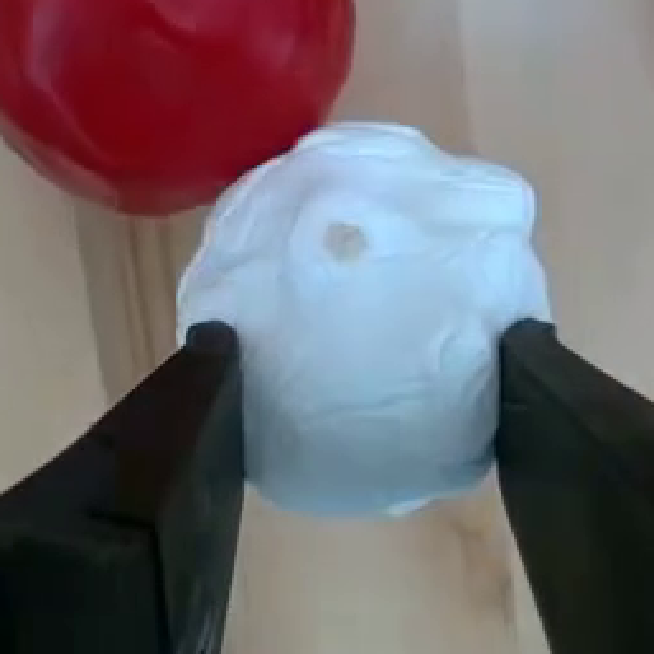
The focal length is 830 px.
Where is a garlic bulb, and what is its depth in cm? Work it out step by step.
Location: (365, 265)
Opposite edges: (284, 504), (426, 142)
Apparent size = √((426 − 284)² + (504 − 142)²) = 389 px
Actual size ≈ 5.3 cm
Depth = focal length × actual size ÷ apparent size = 830 × 5.3 ÷ 389 = 11.3 cm
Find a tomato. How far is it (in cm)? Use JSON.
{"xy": [161, 16], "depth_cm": 12.0}
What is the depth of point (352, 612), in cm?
19.7
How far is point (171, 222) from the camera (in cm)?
18.2
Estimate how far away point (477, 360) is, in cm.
10.1
